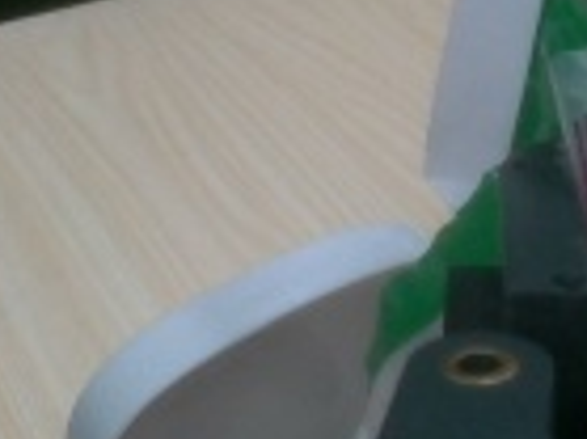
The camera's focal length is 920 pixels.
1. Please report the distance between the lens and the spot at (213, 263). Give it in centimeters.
39.7 centimeters from the camera.
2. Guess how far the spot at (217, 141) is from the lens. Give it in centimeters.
45.2 centimeters.
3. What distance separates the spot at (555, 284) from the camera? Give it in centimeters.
It's 7.8 centimeters away.
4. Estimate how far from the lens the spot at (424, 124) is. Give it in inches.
Maybe 18.1 inches.
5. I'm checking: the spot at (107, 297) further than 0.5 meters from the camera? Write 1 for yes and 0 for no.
0
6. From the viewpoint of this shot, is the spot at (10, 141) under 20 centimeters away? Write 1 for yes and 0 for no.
0
